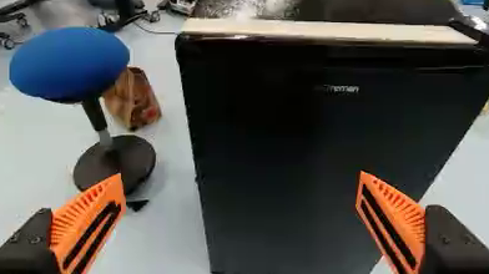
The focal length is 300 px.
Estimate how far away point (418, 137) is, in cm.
48.5
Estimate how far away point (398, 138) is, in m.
0.490
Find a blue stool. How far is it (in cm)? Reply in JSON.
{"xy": [66, 64], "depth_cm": 76.1}
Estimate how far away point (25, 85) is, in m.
0.723
